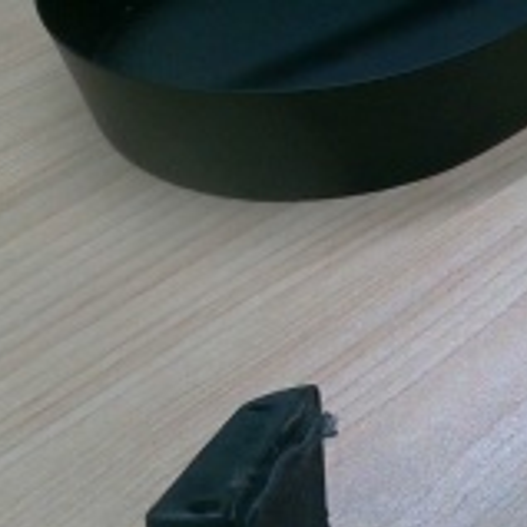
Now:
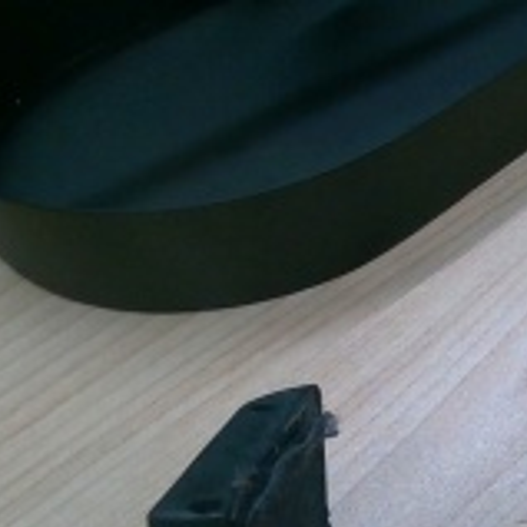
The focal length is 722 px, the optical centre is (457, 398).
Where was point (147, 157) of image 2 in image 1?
[249, 62]
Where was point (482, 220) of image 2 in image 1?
out of view
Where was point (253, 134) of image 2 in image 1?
[350, 45]
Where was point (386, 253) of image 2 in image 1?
[476, 157]
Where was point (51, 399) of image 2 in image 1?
[163, 270]
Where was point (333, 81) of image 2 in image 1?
out of view
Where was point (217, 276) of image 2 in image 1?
[320, 165]
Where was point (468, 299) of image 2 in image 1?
out of view
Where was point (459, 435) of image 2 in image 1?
out of view
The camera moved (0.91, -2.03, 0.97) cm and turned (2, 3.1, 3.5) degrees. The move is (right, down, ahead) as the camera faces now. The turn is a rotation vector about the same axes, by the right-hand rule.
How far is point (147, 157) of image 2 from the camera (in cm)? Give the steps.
Same point in image 1: (249, 62)
Lens distortion: small
Without the rotation = (249, 62) rotated by (-2, -3.1, -3.5) degrees = (190, 101)
Shift in y = 101 - 157 = -56 px
Pixels from centre = 101 - 398 = -297 px
Depth = (focal length * move down - pixels from centre * move ahead) / shift = (722 * (-2.03) - (-297) * 0.97) / (-56) = (-1465.66 - (-288.09)) / (-56) = -1177.57 / (-56) = 21.0 cm
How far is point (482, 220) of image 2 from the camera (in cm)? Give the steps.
Same point in image 1: out of view, so can't triangulate
Depth by eye ~ 19.0 cm
